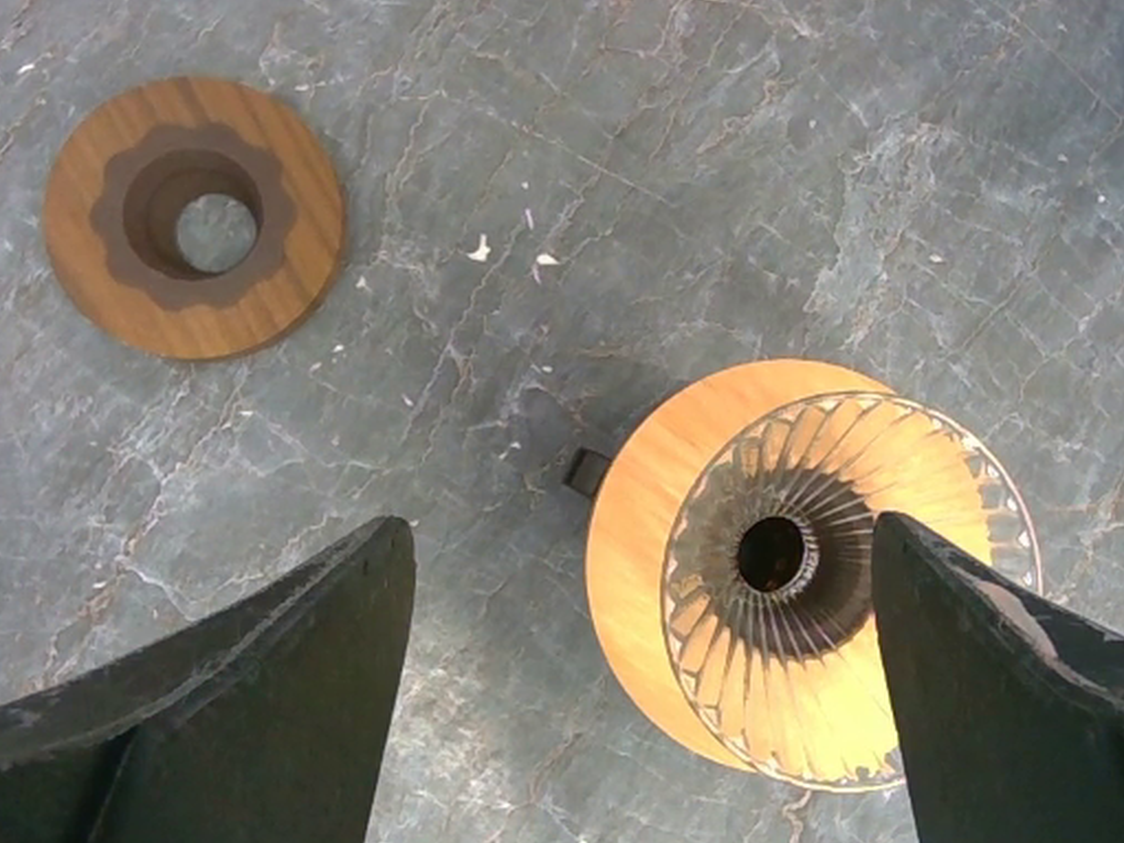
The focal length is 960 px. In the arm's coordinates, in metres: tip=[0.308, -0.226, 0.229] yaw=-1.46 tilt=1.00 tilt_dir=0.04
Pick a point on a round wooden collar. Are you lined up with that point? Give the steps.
Round wooden collar: at (185, 139)
Where the gripper would land if it went straight down: (597, 534)
Offset right in the picture ≈ -0.140 m
Offset up in the picture ≈ 0.137 m
Picture right, in the arm's axes = (cos(yaw), sin(yaw)) = (cos(-1.46), sin(-1.46)) = (0.111, -0.994)
Picture up, in the arm's axes = (-sin(yaw), cos(yaw)) = (0.994, 0.111)
Move = offset right × picture right + offset up × picture up = -0.140 × (0.111, -0.994) + 0.137 × (0.994, 0.111) = (0.121, 0.154) m
Goal = tip + move = (0.308, -0.226) + (0.121, 0.154) = (0.429, -0.072) m
Length of the move = √(0.121² + 0.154²) = 0.196 m
Lined up (within 0.02 m)? 0.196 ≥ 0.02, so no
